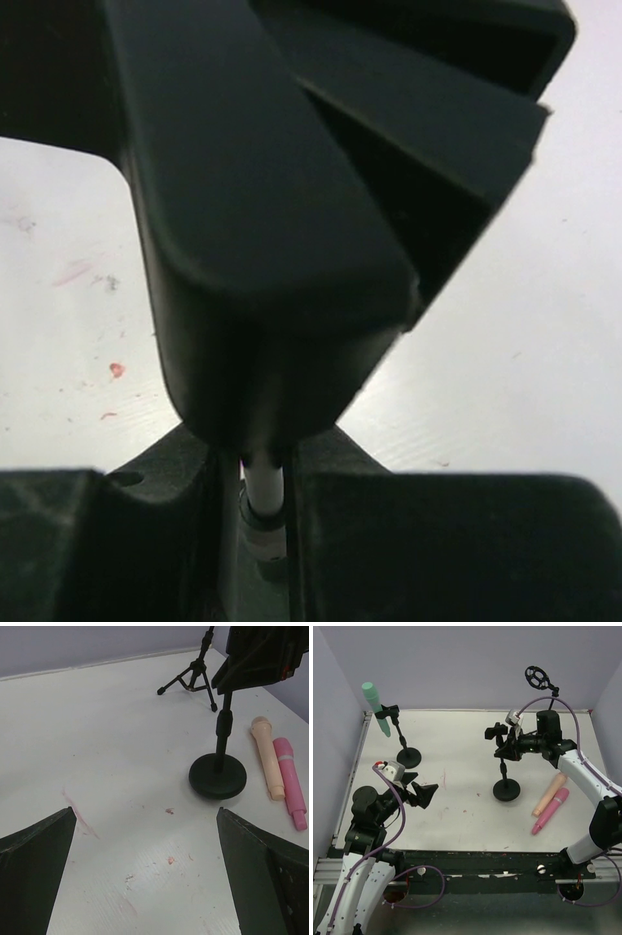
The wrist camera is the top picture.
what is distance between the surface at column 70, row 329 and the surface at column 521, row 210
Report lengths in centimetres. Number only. 36.4
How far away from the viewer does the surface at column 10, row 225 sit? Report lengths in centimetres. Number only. 43.9
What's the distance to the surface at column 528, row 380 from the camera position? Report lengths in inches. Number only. 13.8
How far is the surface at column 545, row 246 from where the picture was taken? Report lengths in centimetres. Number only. 38.1
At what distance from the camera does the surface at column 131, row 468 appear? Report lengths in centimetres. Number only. 8.0
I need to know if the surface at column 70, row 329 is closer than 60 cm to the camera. Yes
